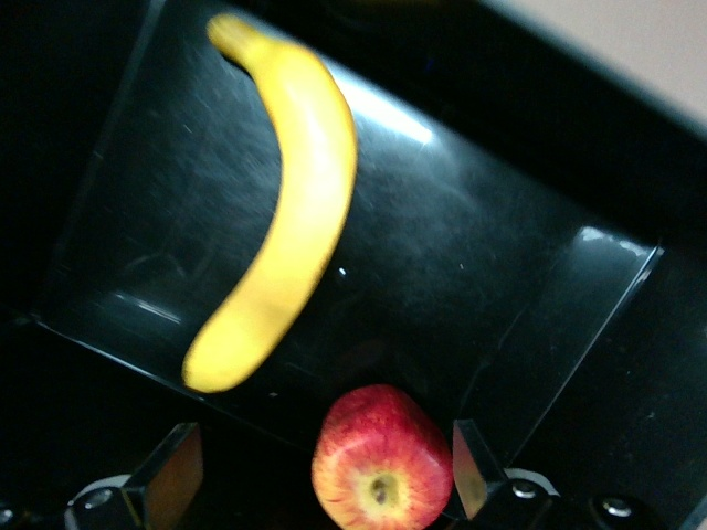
[INFO] the apple from gripper fingertips: 4.9 cm
[INFO] sideways move to the banana: left 1.2 cm
[INFO] measured depth of the banana: 19.0 cm
[INFO] Cam view up-or-down from the tool axis for the banana: up
